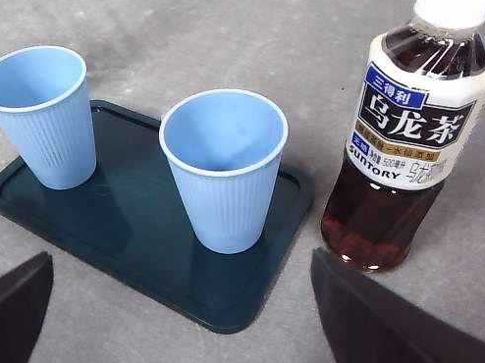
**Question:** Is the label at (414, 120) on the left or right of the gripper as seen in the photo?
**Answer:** right

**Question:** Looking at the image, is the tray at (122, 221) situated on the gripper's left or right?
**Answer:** I'm going with left.

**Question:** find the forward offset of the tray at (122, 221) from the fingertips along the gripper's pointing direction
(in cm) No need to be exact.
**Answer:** About 22 cm.

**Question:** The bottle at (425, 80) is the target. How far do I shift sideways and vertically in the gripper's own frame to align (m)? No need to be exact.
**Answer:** Go 0.11 m right and 0.03 m up.

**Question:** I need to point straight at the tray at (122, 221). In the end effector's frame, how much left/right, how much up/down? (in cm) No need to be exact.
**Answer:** Move 5 cm left and 11 cm down.

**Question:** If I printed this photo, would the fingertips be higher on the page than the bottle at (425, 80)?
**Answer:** No.

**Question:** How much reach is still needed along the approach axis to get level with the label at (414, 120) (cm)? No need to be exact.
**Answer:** Roughly 11 cm ahead of the tips.

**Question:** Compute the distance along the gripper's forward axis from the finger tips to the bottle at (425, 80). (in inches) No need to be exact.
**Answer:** 4 in from the fingertips.

